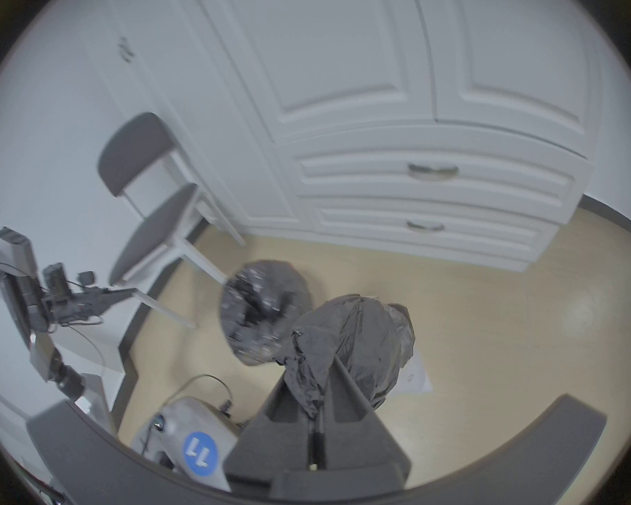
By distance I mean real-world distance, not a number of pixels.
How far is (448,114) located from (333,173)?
0.30 metres

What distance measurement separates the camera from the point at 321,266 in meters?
0.71

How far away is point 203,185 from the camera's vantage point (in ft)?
2.48

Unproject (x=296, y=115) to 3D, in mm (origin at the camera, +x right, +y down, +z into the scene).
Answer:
(-42, -322, 364)

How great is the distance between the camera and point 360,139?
0.36 meters

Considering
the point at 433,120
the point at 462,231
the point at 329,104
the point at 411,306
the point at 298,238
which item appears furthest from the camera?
the point at 298,238

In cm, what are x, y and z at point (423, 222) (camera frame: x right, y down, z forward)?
(30.7, -8.7, 46.6)

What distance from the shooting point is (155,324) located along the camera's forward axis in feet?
2.69

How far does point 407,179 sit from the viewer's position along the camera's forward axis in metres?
0.39

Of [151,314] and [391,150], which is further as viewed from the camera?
[151,314]

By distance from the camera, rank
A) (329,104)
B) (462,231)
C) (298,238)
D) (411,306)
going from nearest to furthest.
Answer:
(329,104) < (462,231) < (411,306) < (298,238)

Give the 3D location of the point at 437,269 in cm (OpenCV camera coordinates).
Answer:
(41.4, 5.7, 54.4)

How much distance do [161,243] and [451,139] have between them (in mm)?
707

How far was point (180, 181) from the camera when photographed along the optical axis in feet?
2.59

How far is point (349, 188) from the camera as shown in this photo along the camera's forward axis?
479mm

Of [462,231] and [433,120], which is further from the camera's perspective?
[462,231]

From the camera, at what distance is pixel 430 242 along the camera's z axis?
51.3cm

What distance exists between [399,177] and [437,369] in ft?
1.65

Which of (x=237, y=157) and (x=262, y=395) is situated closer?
(x=262, y=395)

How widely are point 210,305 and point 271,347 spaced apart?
599mm

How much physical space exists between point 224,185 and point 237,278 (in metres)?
0.45

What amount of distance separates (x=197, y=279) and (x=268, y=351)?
0.82 meters

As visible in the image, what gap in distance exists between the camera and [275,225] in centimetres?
80.1
